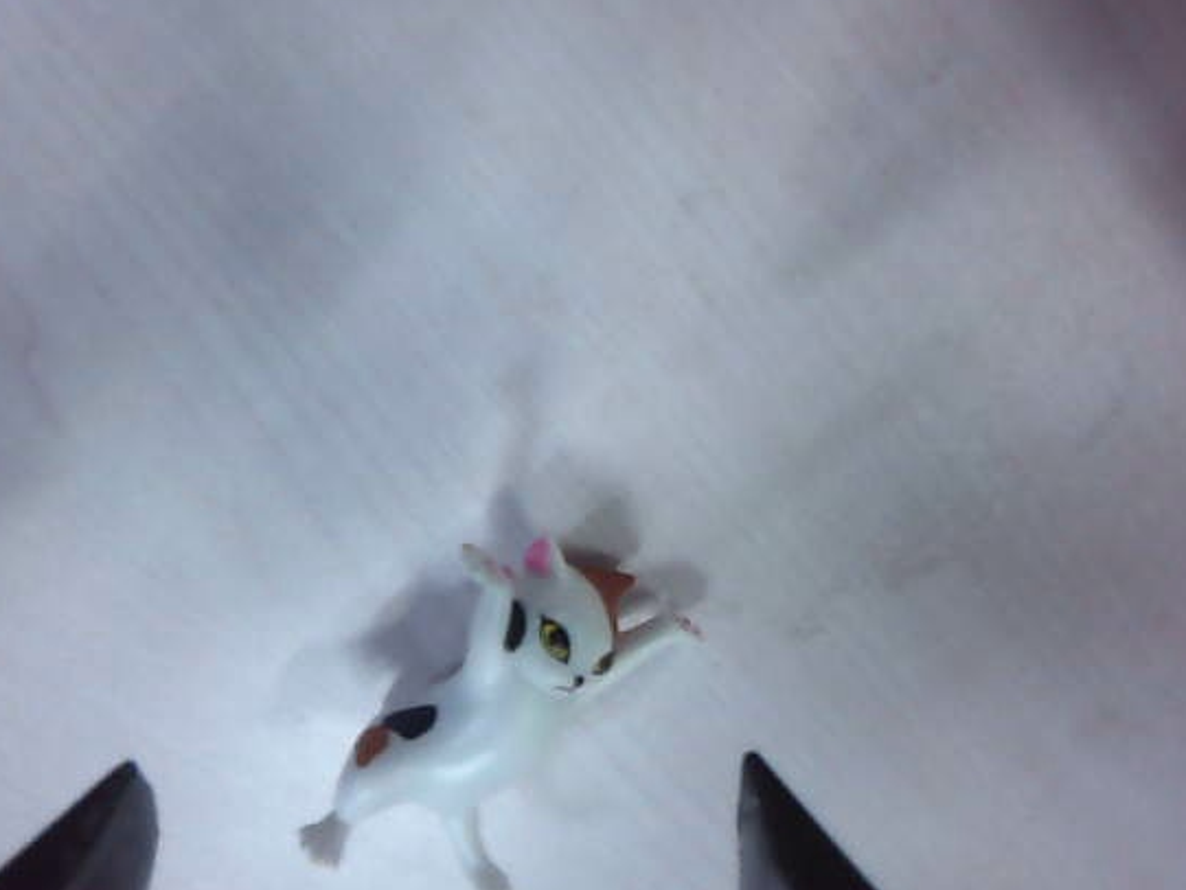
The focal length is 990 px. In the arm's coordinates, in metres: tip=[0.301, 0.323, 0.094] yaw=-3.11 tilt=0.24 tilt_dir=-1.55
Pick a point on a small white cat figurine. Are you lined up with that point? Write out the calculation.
Small white cat figurine: at (549, 647)
Spot straight below the gripper: (491, 513)
Error right in the picture ≈ 0.009 m
Error up in the picture ≈ -0.011 m
Picture right, in the arm's axes = (cos(yaw), sin(yaw)) = (cos(-3.11), sin(-3.11)) = (-1.000, -0.032)
Picture up, in the arm's axes = (-sin(yaw), cos(yaw)) = (0.032, -1.000)
Move = error right · picture right + error up · picture up = 0.009 · (-1.000, -0.032) + (-0.011) · (0.032, -1.000) = (-0.009, 0.011) m
Target = tip + move = (0.301, 0.323) + (-0.009, 0.011) = (0.292, 0.334) m
Length of the move = √((-0.009)² + 0.011²) = 0.014 m
Lined up (within 0.02 m)? 0.014 < 0.02, so yes
